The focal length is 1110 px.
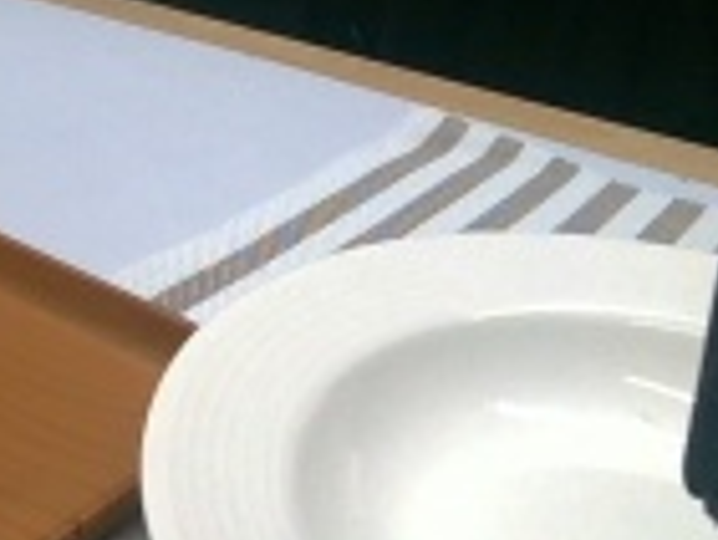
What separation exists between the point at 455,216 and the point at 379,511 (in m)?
0.18

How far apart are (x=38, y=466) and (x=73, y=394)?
2.9 cm

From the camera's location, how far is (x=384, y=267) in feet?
0.95

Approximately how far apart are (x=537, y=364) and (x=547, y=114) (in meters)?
0.27

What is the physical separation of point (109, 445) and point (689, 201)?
0.859ft

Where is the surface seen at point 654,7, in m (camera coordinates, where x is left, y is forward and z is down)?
(-0.441, 1.859, -0.410)

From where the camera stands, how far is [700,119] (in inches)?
74.50

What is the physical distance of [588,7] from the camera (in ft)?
6.20

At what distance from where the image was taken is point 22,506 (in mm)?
234

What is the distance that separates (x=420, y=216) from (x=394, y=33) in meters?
1.48

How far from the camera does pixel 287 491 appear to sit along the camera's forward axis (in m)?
0.21

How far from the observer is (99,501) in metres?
0.23

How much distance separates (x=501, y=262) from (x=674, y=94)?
167.5cm

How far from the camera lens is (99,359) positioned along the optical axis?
289 mm

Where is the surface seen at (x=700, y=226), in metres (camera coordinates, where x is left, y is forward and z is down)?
(-0.113, 0.420, -0.016)

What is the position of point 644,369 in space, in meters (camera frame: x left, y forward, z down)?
(-0.064, 0.286, 0.023)

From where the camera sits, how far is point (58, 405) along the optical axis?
0.27 meters

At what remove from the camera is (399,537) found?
233mm

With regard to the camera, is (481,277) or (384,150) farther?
(384,150)
